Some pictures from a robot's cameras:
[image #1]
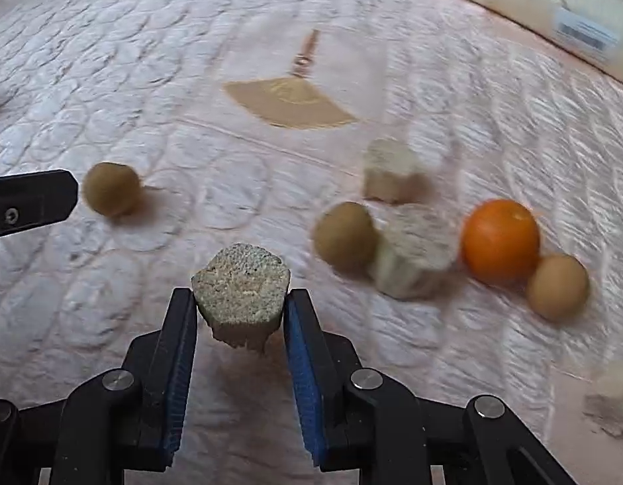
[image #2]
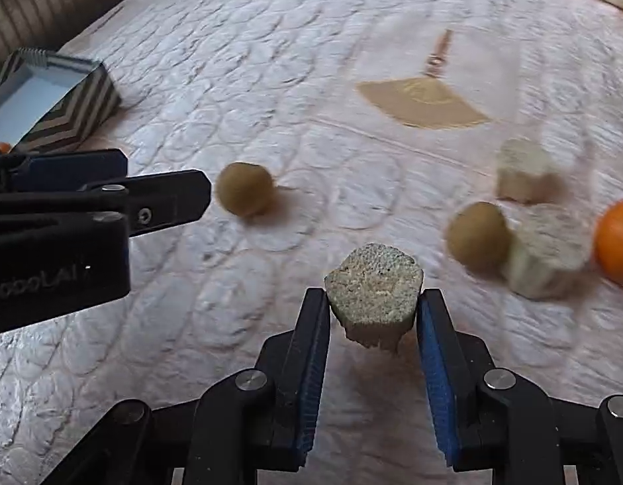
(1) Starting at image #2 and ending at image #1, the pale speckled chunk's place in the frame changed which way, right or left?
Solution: left
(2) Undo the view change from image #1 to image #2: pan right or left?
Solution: right
